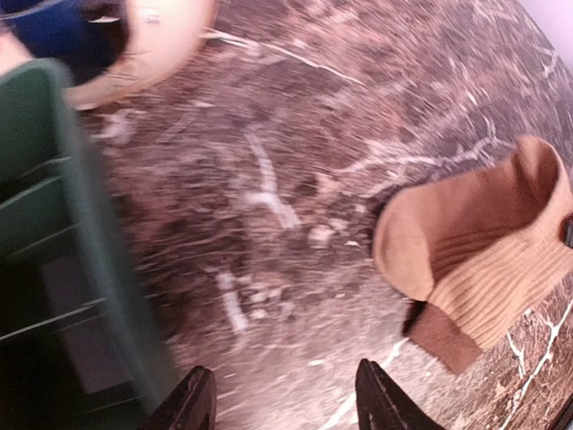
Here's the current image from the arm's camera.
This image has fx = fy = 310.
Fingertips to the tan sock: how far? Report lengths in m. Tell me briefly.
0.150 m from the fingertips.

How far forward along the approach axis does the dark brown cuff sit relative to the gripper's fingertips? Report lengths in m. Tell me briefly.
It's 0.078 m.

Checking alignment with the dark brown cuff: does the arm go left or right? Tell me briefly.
Right, that's it.

